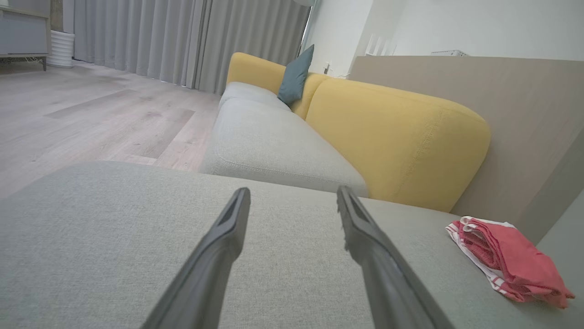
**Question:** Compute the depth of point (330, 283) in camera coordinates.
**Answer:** 27.5cm

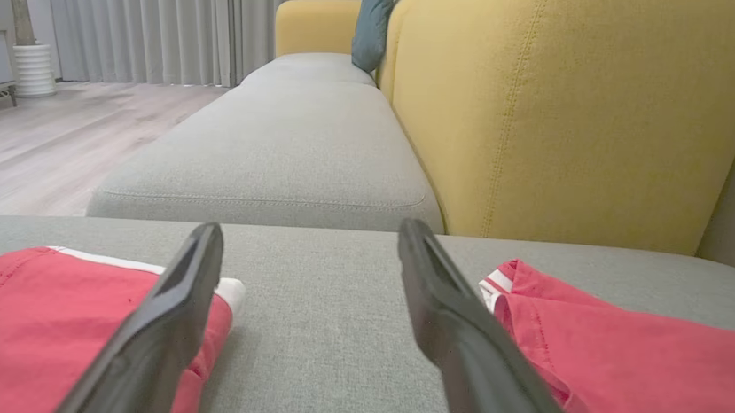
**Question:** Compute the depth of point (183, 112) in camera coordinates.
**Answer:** 258.6cm

